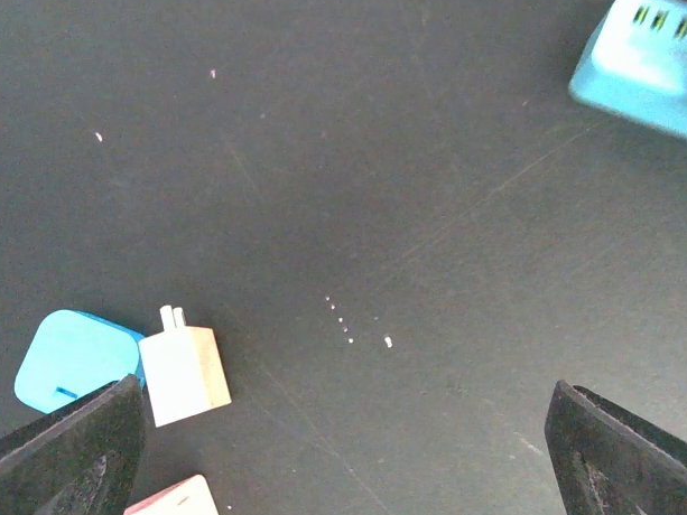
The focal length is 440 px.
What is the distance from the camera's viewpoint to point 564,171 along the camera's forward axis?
0.247 metres

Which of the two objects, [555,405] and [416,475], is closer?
[555,405]

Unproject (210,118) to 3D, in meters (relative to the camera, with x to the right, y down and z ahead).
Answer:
(-0.086, -0.090, 0.282)

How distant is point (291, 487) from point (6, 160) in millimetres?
282

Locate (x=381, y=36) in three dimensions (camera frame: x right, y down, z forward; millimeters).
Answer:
(24, -140, 278)

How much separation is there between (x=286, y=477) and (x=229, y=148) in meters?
0.195

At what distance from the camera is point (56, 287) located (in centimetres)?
27.2

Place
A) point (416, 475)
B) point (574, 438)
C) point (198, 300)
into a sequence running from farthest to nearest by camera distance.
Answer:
point (198, 300), point (416, 475), point (574, 438)

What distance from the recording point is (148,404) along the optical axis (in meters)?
0.250

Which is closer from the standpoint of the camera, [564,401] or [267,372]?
[564,401]

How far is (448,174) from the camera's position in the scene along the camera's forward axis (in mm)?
255

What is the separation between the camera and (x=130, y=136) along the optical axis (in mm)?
287

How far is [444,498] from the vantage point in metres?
0.223

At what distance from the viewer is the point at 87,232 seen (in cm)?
27.7

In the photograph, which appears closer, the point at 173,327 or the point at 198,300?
the point at 173,327

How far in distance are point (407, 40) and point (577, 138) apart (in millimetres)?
118

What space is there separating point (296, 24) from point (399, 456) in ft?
0.887

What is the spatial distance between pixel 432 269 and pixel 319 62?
15.0 cm

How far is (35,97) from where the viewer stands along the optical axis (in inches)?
11.91

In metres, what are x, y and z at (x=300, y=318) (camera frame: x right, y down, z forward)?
(-0.024, 0.034, 0.249)

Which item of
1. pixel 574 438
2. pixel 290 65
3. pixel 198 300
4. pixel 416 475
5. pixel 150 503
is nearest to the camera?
pixel 574 438

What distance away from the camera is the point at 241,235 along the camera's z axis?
263 mm

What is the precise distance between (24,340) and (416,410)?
23.9cm
